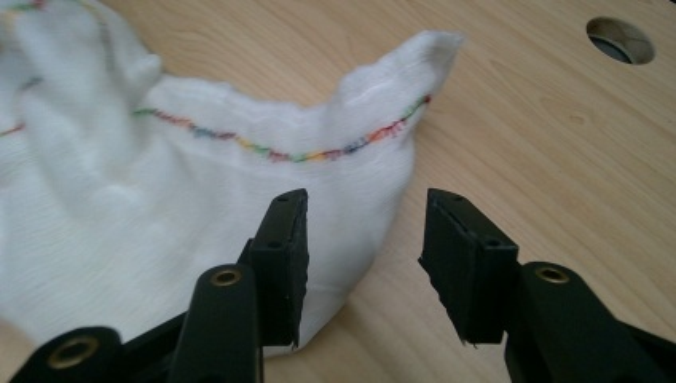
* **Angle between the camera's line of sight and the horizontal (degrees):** 62
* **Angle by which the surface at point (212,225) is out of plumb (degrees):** 72
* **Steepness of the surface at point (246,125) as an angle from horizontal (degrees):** 4
